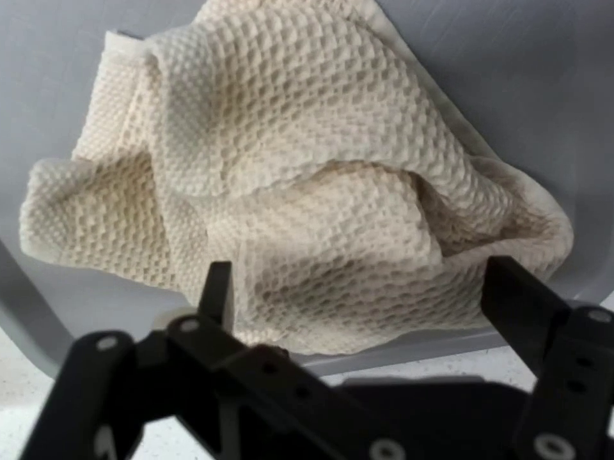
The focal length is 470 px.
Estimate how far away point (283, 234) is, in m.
0.166
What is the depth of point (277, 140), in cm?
16.6
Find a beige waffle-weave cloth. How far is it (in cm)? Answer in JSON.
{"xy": [318, 127], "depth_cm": 15.9}
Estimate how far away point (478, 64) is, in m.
0.175
